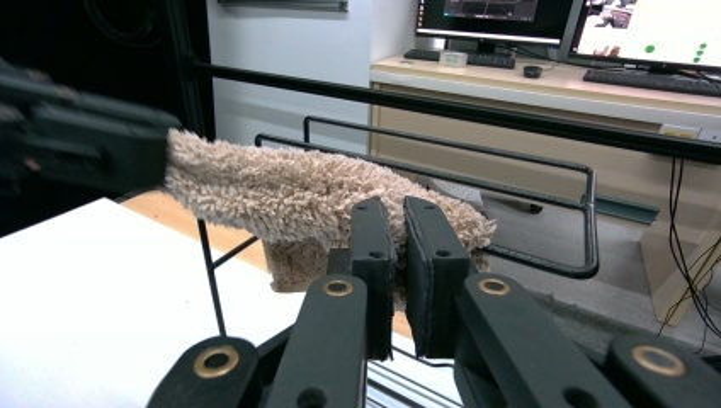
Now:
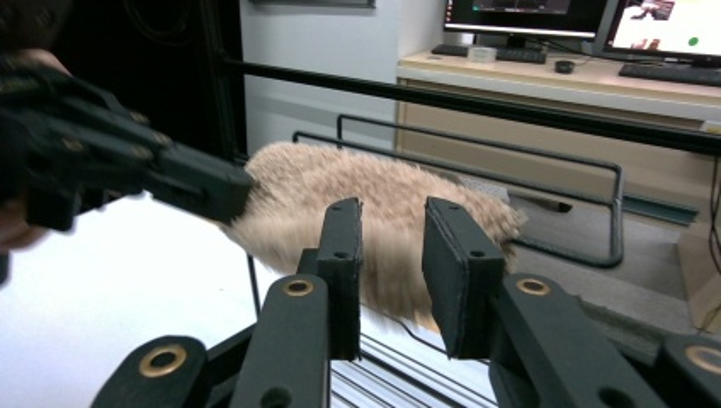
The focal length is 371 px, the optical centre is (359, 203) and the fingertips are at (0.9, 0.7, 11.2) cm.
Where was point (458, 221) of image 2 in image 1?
[430, 221]
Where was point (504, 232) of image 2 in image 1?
[474, 239]
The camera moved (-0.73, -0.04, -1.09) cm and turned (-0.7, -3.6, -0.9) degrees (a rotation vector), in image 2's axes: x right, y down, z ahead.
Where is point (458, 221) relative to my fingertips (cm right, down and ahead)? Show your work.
Match in image 1: (430, 221)
Lens distortion: small
Without the rotation = (430, 221) rotated by (0.7, 3.6, 0.9) degrees = (454, 218)
Shift in x = 454 − 458 = -4 px, too small to triangulate
Depth by eye ≈ 8.8 cm
Right of the camera = (x − centre x) × depth ÷ focal length = (458 − 359) × 8.8 ÷ 371 = 2.3 cm
Down from the camera = (y − centre y) × depth ÷ focal length = (221 − 203) × 8.8 ÷ 371 = 0.4 cm
From the fingertips = (right, down, depth) − fingertips = (2.3, 0.4, 8.8) − (0.9, 0.7, 11.2) = (1.4, -0.3, -2.4) cm
Between the fingers? yes
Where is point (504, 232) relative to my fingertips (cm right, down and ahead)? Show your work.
Match in image 1: (474, 239)
Lens distortion: small
Without the rotation = (474, 239) rotated by (0.7, 3.6, 0.9) degrees = (499, 237)
Shift in x = 499 − 504 = -5 px, too small to triangulate
Depth by eye ≈ 11.9 cm
Right of the camera = (x − centre x) × depth ÷ focal length = (504 − 359) × 11.9 ÷ 371 = 4.7 cm
Down from the camera = (y − centre y) × depth ÷ focal length = (232 − 203) × 11.9 ÷ 371 = 0.9 cm
From the fingertips = (right, down, depth) − fingertips = (4.7, 0.9, 11.9) − (0.9, 0.7, 11.2) = (3.8, 0.2, 0.7) cm
Between the fingers? maybe
